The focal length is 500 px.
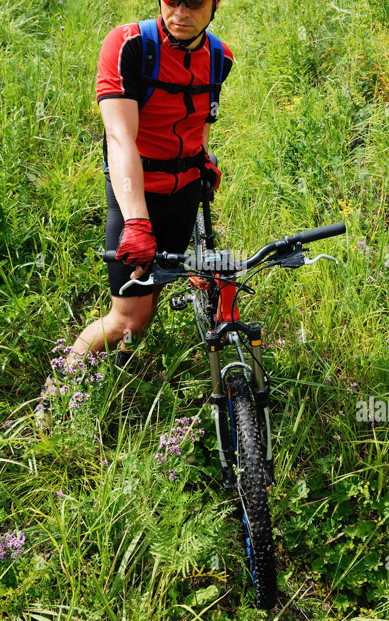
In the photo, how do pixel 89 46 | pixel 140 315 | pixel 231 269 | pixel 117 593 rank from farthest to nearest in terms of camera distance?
pixel 89 46 > pixel 140 315 > pixel 117 593 > pixel 231 269

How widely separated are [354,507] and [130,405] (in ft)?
4.72

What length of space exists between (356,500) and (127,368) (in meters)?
1.62

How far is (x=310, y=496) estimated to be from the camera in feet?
9.62

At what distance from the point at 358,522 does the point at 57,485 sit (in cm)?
164

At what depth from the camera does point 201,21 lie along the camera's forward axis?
7.91 feet

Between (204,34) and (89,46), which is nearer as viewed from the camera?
(204,34)

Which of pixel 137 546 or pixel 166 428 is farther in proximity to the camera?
pixel 166 428

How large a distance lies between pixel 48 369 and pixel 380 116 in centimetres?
337

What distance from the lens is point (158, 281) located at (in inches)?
78.9

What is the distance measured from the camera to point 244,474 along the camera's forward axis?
91.9 inches

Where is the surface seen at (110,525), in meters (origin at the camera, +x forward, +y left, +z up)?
(2.52, 0.41, -1.05)

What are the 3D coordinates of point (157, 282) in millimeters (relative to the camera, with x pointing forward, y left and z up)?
(2011, 147, 113)

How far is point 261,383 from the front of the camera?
237cm

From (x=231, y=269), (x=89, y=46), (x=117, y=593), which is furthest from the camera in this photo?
(x=89, y=46)

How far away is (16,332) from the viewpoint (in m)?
3.51

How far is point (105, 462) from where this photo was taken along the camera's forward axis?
2.82m

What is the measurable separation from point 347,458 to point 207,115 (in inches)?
84.0

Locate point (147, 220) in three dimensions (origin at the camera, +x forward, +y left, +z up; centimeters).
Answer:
(225, 21, 40)

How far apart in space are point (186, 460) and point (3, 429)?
1.16 metres

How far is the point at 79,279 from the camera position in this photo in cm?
388

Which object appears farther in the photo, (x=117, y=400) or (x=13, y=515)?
(x=117, y=400)

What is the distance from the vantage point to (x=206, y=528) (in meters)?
2.43
